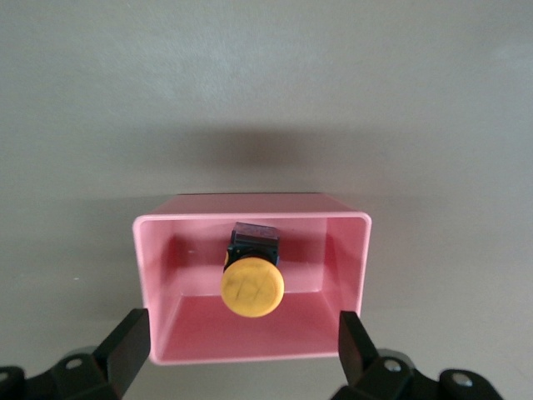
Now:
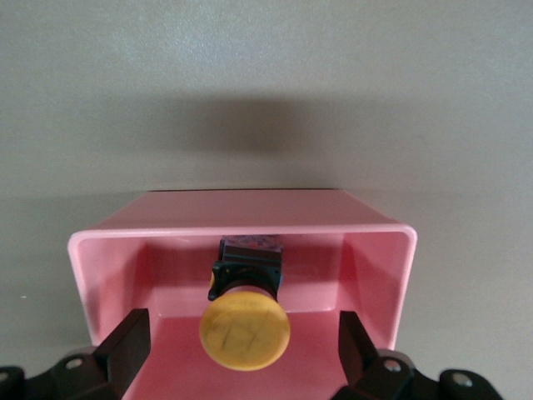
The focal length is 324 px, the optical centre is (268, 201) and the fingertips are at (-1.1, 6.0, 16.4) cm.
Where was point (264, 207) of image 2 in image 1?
[265, 203]
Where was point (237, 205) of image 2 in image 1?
[246, 202]
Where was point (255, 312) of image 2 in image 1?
[260, 271]
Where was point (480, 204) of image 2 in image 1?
[431, 205]
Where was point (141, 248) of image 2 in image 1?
[171, 238]
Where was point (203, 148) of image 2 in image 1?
[219, 162]
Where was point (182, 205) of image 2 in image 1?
[206, 202]
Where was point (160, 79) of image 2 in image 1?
[189, 112]
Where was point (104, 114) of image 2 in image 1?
[148, 137]
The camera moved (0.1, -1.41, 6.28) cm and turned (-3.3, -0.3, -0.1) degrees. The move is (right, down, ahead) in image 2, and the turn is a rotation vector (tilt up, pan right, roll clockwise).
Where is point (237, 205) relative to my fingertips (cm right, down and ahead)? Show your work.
Same point in image 1: (246, 202)
Lens distortion: small
Without the rotation = (246, 202) rotated by (3.3, 0.3, 0.1) degrees = (248, 183)
Shift in y = 183 - 205 = -22 px
Pixels from centre = 183 - 201 = -18 px
Depth = (focal length * move down - pixels from centre * move ahead) / shift = (324 * (-1.41) - (-18) * 6.28) / (-22) = (-456.84 - (-113.04)) / (-22) = -343.8 / (-22) = 15.6 cm
Right of the camera = (x - centre x) * depth / focal length = (237 - 268) * 15.6 / 324 = -1.5 cm
Down from the camera = (y - centre y) * depth / focal length = (205 - 201) * 15.6 / 324 = 0.2 cm
From the fingertips = (right, down, depth) - fingertips = (-1.5, 0.2, 15.6) - (-1.1, 6.0, 16.4) = (-0.4, -5.8, -0.8) cm
Between the fingers? no
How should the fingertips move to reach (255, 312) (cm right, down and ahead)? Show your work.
Same point in image 1: (260, 271)
Lens distortion: small
Without the rotation = (260, 271) rotated by (3.3, 0.3, 0.1) degrees = (262, 252)
Shift in y = 252 - 312 = -60 px
Pixels from centre = 252 - 201 = 51 px
Depth = (focal length * move down - pixels from centre * move ahead) / shift = (324 * (-1.41) - 51 * 6.28) / (-60) = (-456.84 - 320.28) / (-60) = -777.12 / (-60) = 13.0 cm
Right of the camera = (x - centre x) * depth / focal length = (255 - 268) * 13.0 / 324 = -0.5 cm
Down from the camera = (y - centre y) * depth / focal length = (312 - 201) * 13.0 / 324 = 4.5 cm
From the fingertips = (right, down, depth) - fingertips = (-0.5, 4.5, 13.0) - (-1.1, 6.0, 16.4) = (0.6, -1.5, -3.4) cm
Between the fingers? no
